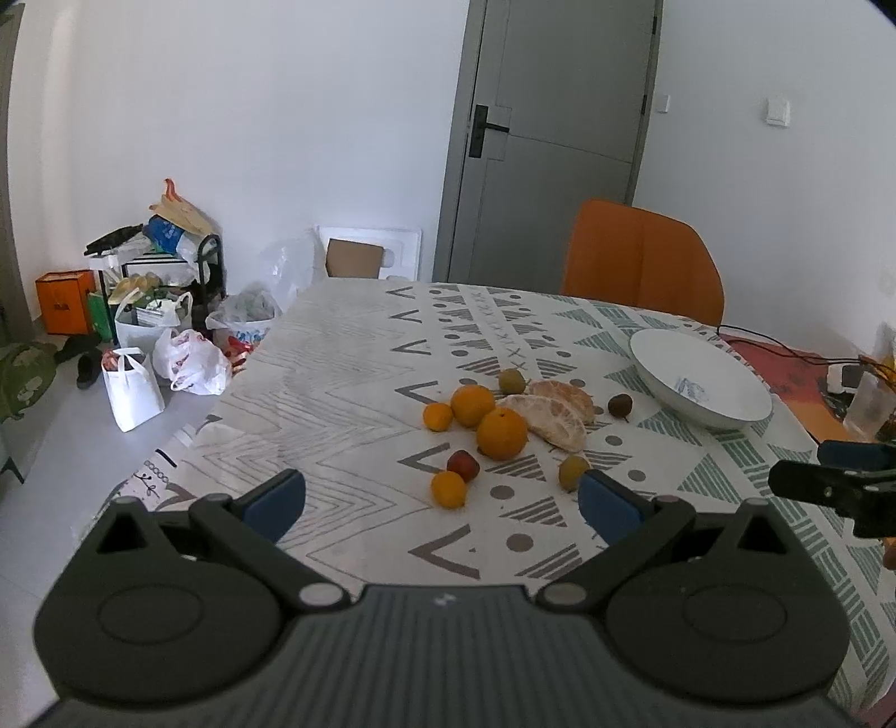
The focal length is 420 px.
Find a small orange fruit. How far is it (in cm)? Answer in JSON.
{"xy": [502, 435], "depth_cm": 31.5}
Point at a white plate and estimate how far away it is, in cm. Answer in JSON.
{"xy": [686, 372], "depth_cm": 48.6}
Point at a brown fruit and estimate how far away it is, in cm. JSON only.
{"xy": [462, 463], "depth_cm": 29.5}
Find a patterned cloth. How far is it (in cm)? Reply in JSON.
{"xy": [328, 400], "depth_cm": 35.8}
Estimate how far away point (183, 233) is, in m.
1.434
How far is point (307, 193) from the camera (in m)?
1.601
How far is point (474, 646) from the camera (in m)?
0.048
